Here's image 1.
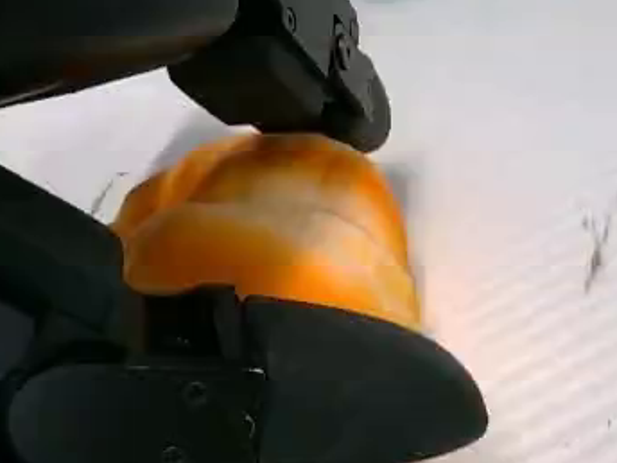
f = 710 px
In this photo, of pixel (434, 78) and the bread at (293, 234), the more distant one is pixel (434, 78).
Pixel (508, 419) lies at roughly 0.137 meters from the camera.
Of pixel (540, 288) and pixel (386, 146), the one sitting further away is pixel (386, 146).
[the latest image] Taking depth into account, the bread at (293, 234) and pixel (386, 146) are 0.083 meters apart.
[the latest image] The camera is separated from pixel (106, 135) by 0.246 meters.
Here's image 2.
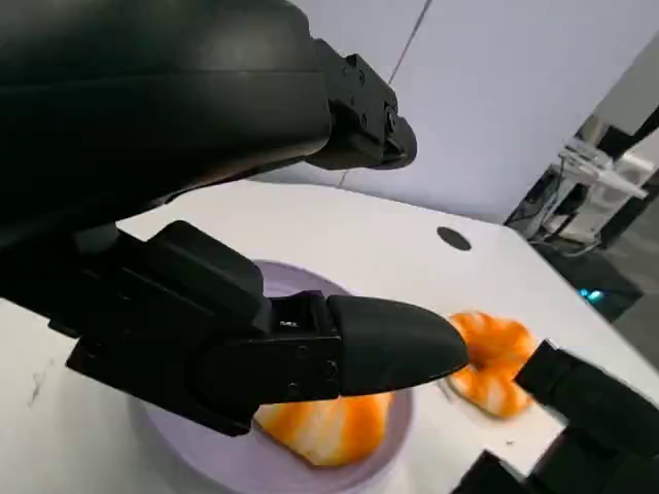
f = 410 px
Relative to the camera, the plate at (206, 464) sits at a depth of 0.223 meters.
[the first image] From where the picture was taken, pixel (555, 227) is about 0.168 meters away.
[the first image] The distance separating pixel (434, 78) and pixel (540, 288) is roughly 0.088 meters.
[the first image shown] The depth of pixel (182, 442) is 0.085 meters.
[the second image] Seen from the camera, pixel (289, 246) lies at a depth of 0.436 meters.
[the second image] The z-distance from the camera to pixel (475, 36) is 0.517 meters.
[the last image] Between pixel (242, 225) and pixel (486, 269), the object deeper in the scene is pixel (486, 269).
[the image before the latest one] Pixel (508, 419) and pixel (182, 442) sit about 0.075 meters from each other.
